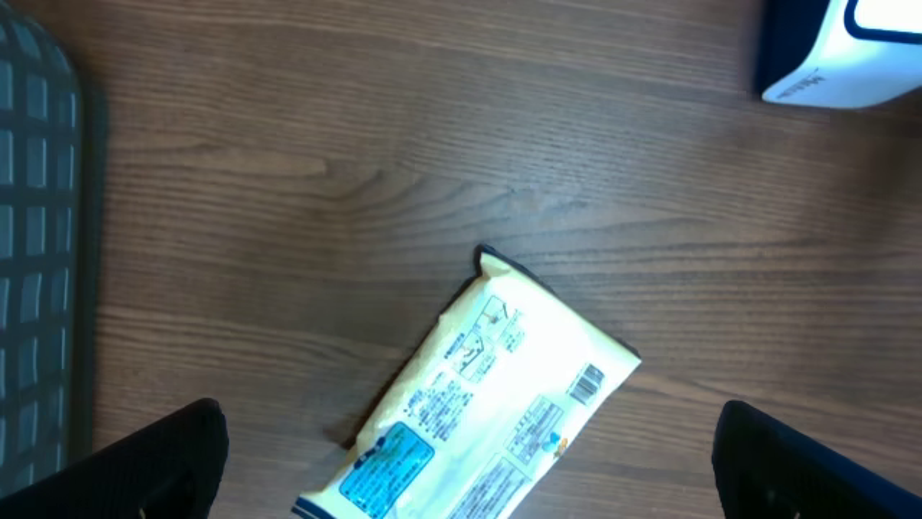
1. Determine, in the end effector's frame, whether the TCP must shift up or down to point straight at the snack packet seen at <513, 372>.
down
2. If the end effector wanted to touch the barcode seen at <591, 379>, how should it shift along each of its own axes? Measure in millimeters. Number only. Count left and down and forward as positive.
(-85, 134, 172)
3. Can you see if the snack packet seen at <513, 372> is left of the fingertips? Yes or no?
No.
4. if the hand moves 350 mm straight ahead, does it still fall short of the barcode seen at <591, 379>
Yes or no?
No.
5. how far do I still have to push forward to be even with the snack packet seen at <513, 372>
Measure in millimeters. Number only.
182
